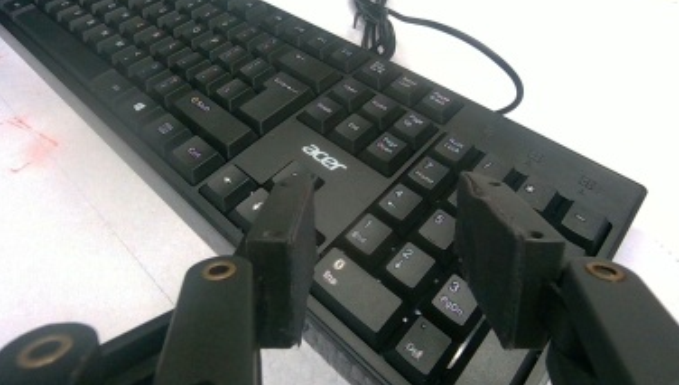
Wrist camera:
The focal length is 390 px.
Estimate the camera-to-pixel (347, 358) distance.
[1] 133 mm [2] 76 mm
1

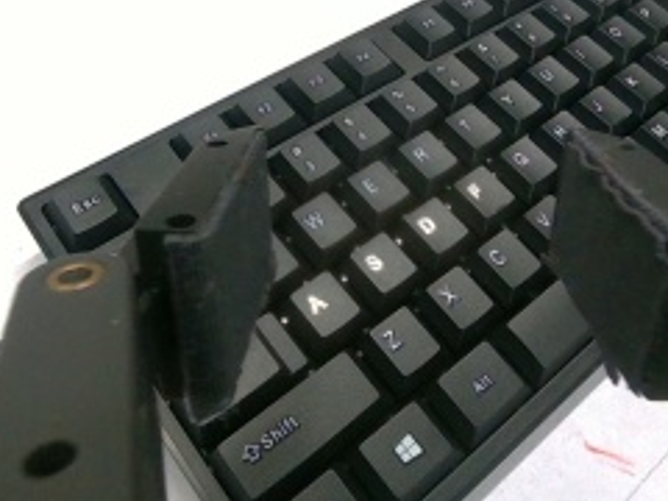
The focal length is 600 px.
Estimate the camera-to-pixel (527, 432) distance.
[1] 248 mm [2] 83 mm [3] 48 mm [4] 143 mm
4

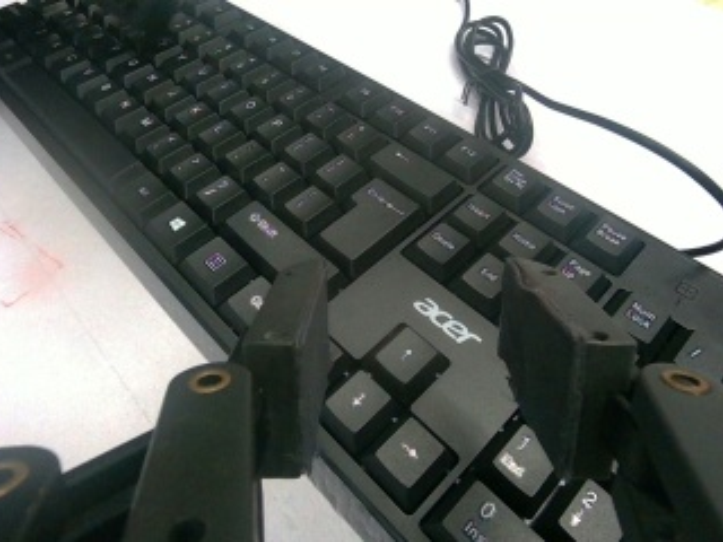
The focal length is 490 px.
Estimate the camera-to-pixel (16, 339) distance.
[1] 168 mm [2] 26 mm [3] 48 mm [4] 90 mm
1

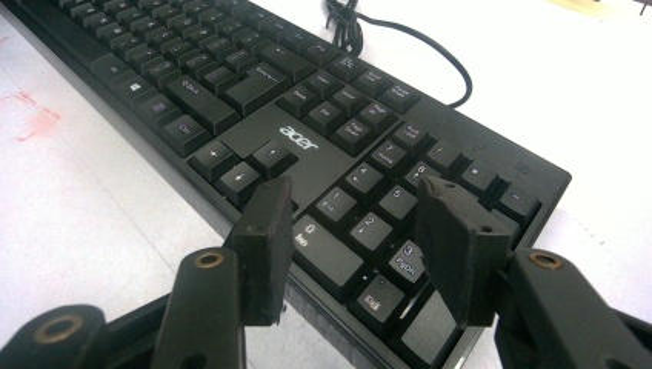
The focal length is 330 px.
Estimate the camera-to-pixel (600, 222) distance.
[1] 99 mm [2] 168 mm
2

